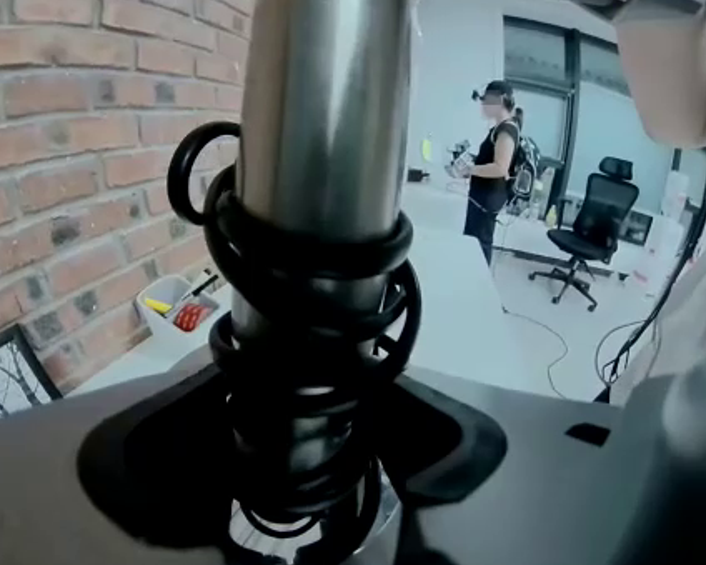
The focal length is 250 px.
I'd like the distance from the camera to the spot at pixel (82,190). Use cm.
~18.6cm
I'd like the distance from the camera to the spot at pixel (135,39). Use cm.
~16.2cm
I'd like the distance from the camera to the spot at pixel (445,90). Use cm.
~204.4cm
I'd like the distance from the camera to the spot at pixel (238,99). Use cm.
~40.5cm
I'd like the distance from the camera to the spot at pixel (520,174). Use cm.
~141.8cm
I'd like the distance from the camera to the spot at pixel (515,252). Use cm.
~270.4cm
